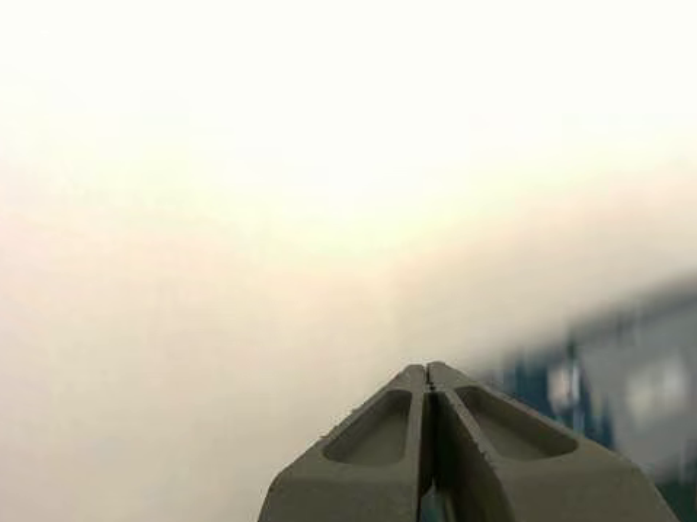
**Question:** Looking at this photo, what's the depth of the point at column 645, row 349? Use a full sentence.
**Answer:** The point at column 645, row 349 appears at a camera distance of 41.0 centimeters.

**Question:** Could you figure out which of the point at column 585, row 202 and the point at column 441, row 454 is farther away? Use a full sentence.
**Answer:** Of the point at column 585, row 202 and the point at column 441, row 454, the camera is farther from the point at column 585, row 202.

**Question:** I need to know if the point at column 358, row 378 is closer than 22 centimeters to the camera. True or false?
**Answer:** false

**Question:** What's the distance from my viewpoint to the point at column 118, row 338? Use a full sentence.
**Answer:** In camera coordinates, the point at column 118, row 338 has a depth of 44.7 centimeters.

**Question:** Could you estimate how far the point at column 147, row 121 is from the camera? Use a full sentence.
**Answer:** The z-distance from the camera to the point at column 147, row 121 is 48.8 centimeters.

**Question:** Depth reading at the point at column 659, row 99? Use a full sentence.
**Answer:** The camera sees the point at column 659, row 99 at a depth of 56.7 centimeters.

